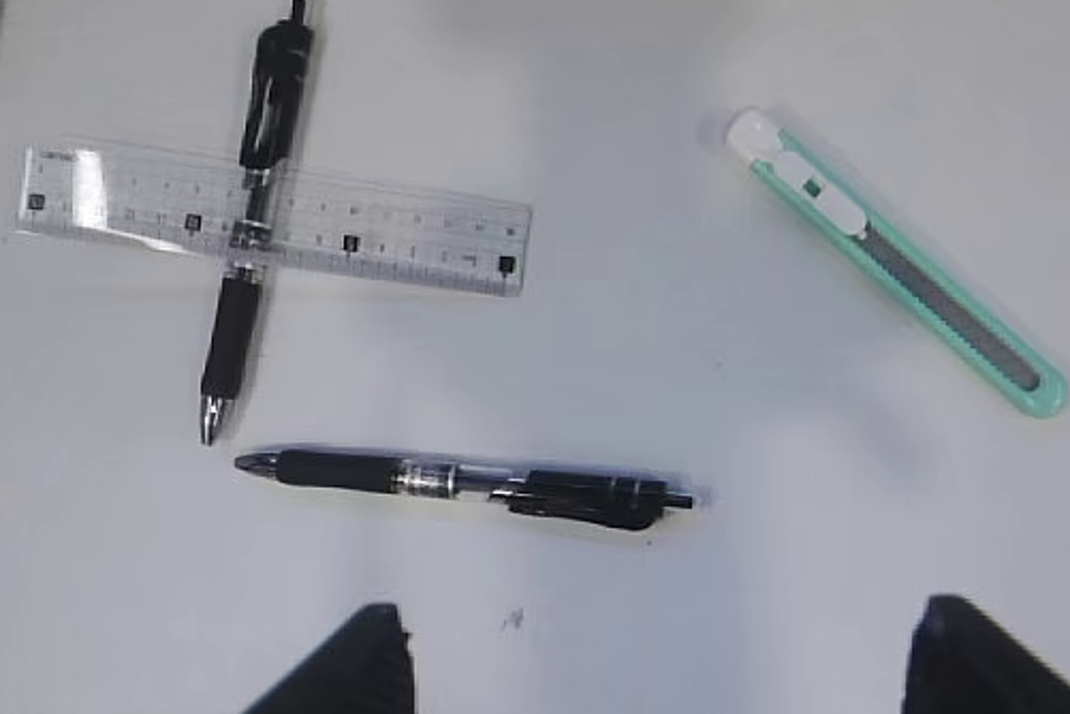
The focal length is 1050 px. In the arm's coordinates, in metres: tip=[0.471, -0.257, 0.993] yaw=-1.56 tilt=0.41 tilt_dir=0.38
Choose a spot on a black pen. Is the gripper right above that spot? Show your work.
Black pen: at (464, 486)
Where the gripper would land: (743, 462)
Error right in the image: about -0.086 m
Error up in the image: about -0.007 m
Image right, in the arm's axes = (cos(yaw), sin(yaw)) = (cos(-1.56), sin(-1.56)) = (0.011, -1.000)
Image up, in the arm's axes = (-sin(yaw), cos(yaw)) = (1.000, 0.011)
Move = error right * image right + error up * image up = -0.086 * (0.011, -1.000) + (-0.007) * (1.000, 0.011) = (-0.008, 0.086) m
Target = tip + move = (0.471, -0.257) + (-0.008, 0.086) = (0.463, -0.171) m
Distance to move = sqrt((-0.008)^2 + 0.086^2) = 0.086 m
Lined up (within 0.02 m)? 0.086 >= 0.02, so no
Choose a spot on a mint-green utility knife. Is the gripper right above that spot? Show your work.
Mint-green utility knife: at (898, 259)
Where the gripper would land: (743, 462)
Error right in the image: about 0.047 m
Error up in the image: about 0.060 m
Image right, in the arm's axes = (cos(yaw), sin(yaw)) = (cos(-1.56), sin(-1.56)) = (0.011, -1.000)
Image up, in the arm's axes = (-sin(yaw), cos(yaw)) = (1.000, 0.011)
Move = error right * image right + error up * image up = 0.047 * (0.011, -1.000) + 0.060 * (1.000, 0.011) = (0.061, -0.046) m
Target = tip + move = (0.471, -0.257) + (0.061, -0.046) = (0.532, -0.303) m
Distance to move = sqrt(0.061^2 + (-0.046)^2) = 0.076 m
Lined up (within 0.02 m)? 0.076 >= 0.02, so no
